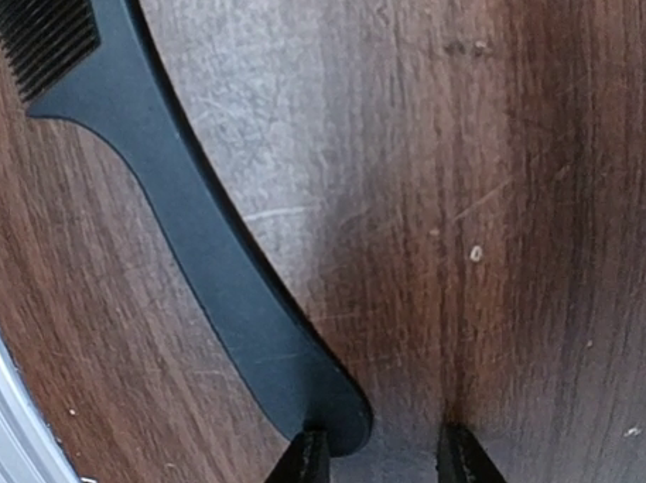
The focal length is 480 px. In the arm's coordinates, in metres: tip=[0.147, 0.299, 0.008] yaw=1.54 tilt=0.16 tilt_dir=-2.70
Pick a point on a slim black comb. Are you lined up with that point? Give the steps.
Slim black comb: at (68, 21)
Where the gripper would land: (384, 447)
Offset right in the picture ≈ -0.055 m
Offset up in the picture ≈ 0.089 m
Picture right, in the arm's axes = (cos(yaw), sin(yaw)) = (cos(1.54), sin(1.54)) = (0.031, 1.000)
Picture up, in the arm's axes = (-sin(yaw), cos(yaw)) = (-1.000, 0.031)
Move = offset right × picture right + offset up × picture up = -0.055 × (0.031, 1.000) + 0.089 × (-1.000, 0.031) = (-0.091, -0.052) m
Target = tip + move = (0.147, 0.299) + (-0.091, -0.052) = (0.056, 0.247) m
Distance to move = √((-0.091)² + (-0.052)²) = 0.105 m
Lined up (within 0.02 m)? 0.105 ≥ 0.02, so no
